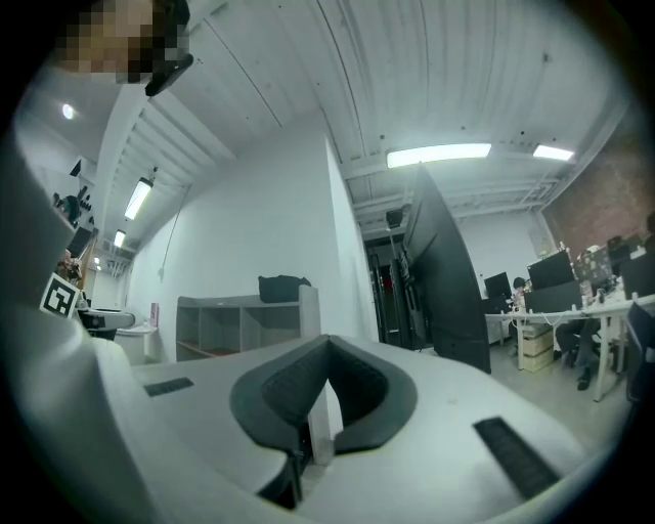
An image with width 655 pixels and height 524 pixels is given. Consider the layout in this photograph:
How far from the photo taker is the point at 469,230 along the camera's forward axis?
7.708 ft

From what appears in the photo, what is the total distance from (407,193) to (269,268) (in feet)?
6.964

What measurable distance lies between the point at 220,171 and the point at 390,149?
1.673 m

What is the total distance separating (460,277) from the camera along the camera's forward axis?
34.8 cm

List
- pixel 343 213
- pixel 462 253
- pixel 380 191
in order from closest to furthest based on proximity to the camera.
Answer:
pixel 462 253, pixel 343 213, pixel 380 191

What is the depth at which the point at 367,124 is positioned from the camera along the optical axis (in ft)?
3.968

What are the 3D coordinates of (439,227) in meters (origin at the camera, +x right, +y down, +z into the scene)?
(0.352, -0.094, 0.424)

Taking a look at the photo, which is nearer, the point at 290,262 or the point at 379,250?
the point at 290,262

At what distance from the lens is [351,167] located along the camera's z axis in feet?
5.310

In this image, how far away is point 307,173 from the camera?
80.5 centimetres

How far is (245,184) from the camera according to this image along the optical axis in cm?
99.2

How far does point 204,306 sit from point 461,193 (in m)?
3.125

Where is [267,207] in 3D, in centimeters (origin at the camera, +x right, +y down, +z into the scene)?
(-35.0, -28.4, 81.6)

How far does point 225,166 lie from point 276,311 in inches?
63.03

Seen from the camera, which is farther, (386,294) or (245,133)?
(386,294)

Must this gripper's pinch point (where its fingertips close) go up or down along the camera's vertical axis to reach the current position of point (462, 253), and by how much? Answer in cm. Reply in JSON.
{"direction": "up", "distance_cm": 6.3}

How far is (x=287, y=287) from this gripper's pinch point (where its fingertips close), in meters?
0.464

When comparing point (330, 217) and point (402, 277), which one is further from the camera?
point (402, 277)

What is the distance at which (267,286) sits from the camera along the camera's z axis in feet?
1.865

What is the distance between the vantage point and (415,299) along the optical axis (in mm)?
793

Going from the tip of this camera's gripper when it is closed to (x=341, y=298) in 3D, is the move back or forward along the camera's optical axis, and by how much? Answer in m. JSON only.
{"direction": "forward", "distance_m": 0.439}

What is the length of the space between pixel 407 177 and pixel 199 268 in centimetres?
240.6

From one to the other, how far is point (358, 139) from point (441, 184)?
1.470 m

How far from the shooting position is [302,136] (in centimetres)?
97.8

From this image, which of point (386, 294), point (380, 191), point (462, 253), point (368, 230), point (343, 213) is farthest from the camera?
point (386, 294)

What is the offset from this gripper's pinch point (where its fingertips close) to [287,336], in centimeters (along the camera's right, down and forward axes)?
(-16.2, 26.5, 45.8)

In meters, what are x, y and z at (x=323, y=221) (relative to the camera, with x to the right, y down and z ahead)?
(-0.024, -0.157, 0.667)
